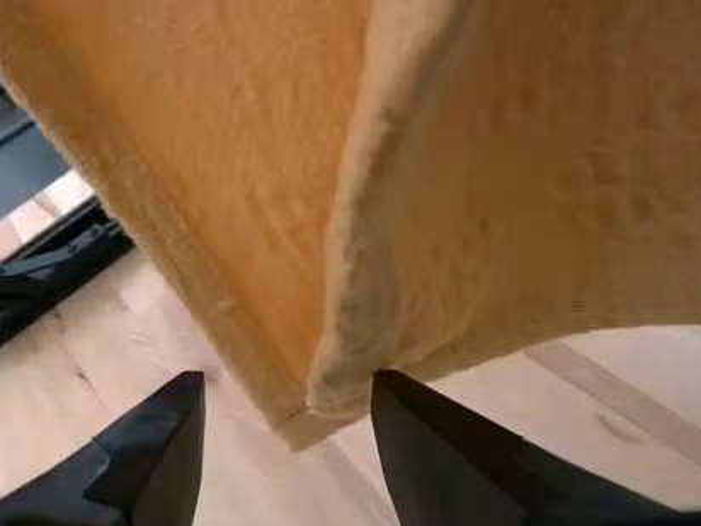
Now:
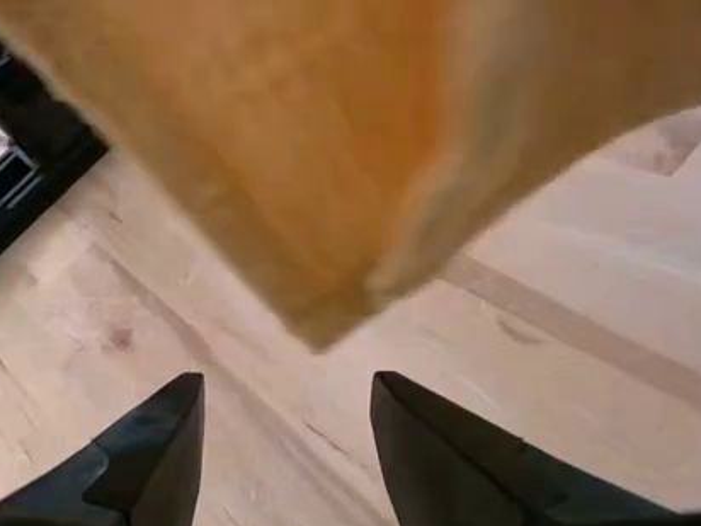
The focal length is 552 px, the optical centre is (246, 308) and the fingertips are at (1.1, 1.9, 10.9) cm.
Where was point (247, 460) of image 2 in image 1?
[327, 513]
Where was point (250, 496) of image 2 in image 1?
out of view
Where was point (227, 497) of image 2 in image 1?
out of view
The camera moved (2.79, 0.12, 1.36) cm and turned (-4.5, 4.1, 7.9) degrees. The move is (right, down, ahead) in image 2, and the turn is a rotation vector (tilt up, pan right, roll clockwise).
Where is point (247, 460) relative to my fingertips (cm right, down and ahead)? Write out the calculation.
Same point in image 1: (327, 513)
Lens distortion: small
Corrected for the turn = (327, 513) rotated by (4.5, -4.1, -7.9) degrees = (309, 454)
Parallax in x = 309 - 247 = 62 px
Pixels from centre = 309 - 246 = 63 px
Depth = (focal length * move right - pixels from centre * move ahead) / parallax = (552 * 2.79 - 63 * 1.36) / 62 = (1540.08 - 85.68) / 62 = 1454.4 / 62 = 23.5 cm
Right of the camera = (x - centre x) * depth / focal length = (247 - 246) * 23.5 / 552 = 0.0 cm
Down from the camera = (y - centre y) * depth / focal length = (460 - 308) * 23.5 / 552 = 6.5 cm
From the fingertips = (right, down, depth) - fingertips = (0.0, 6.5, 23.5) - (1.1, 1.9, 10.9) = (-1.1, 4.6, 12.6) cm
Between the fingers? no
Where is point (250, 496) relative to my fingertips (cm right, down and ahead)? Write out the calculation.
Same point in image 1: out of view, so can't triangulate
Depth by eye ≈ 22.4 cm
Right of the camera = (x - centre x) * depth / focal length = (250 - 246) * 22.4 / 552 = 0.2 cm
Down from the camera = (y - centre y) * depth / focal length = (496 - 308) * 22.4 / 552 = 7.6 cm
From the fingertips = (right, down, depth) - fingertips = (0.2, 7.6, 22.4) - (1.1, 1.9, 10.9) = (-0.9, 5.7, 11.5) cm
Between the fingers? no
